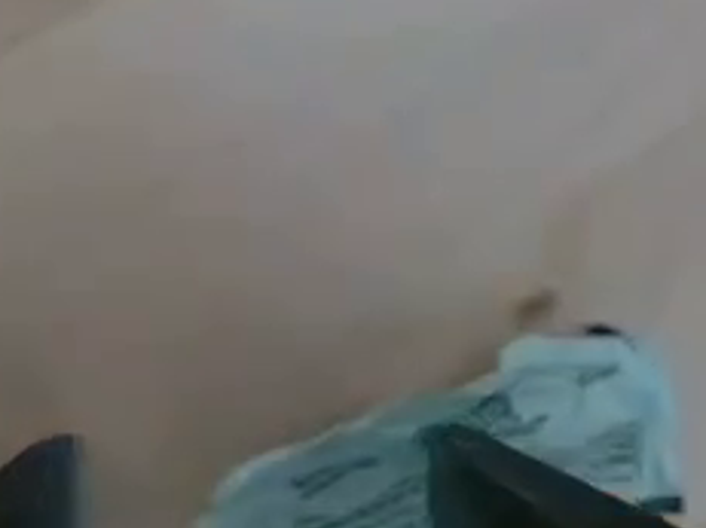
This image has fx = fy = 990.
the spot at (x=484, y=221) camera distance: 0.125m
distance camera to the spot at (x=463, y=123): 0.123m
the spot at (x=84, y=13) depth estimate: 0.106m
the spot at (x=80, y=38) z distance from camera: 0.106m
